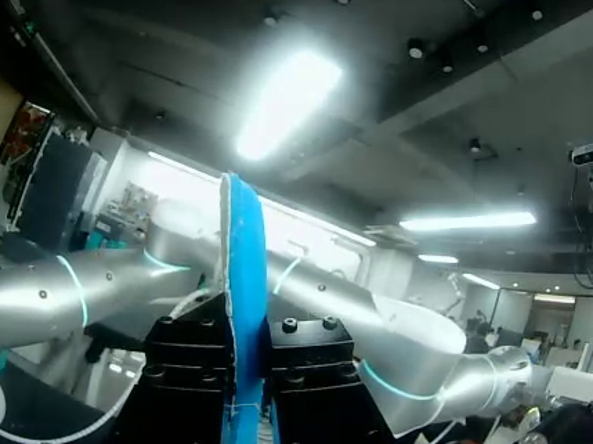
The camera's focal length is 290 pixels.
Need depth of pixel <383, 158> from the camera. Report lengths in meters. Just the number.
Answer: 4.060
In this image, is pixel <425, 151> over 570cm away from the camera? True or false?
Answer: false
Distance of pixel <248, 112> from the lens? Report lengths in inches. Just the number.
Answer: 166.9
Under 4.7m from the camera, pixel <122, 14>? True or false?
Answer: true
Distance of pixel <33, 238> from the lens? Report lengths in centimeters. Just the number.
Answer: 121.5
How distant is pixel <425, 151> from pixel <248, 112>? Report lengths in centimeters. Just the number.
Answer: 267.0
